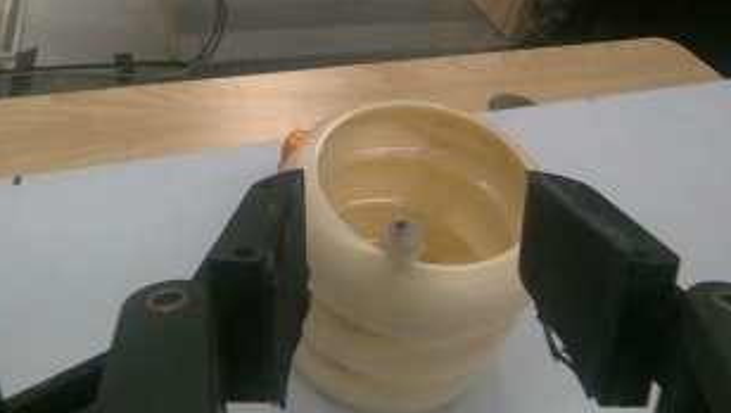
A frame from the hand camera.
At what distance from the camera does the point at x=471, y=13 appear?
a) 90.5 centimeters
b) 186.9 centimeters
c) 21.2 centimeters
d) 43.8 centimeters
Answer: b) 186.9 centimeters
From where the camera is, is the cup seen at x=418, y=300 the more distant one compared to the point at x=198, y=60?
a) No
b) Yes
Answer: a) No
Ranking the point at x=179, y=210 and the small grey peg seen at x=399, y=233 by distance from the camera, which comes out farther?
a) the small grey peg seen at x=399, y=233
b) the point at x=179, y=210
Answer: b) the point at x=179, y=210
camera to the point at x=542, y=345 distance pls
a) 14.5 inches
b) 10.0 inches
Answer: b) 10.0 inches
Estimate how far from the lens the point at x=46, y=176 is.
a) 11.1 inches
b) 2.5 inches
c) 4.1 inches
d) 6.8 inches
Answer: a) 11.1 inches
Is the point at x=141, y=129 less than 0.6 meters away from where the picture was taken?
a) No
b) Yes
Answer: b) Yes
